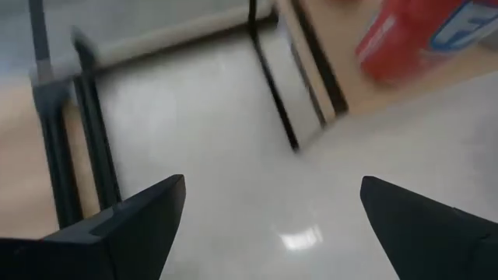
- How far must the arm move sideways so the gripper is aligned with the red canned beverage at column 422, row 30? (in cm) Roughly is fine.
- 10 centimeters right
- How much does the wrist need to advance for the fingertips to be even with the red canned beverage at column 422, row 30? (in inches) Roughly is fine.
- 3 inches
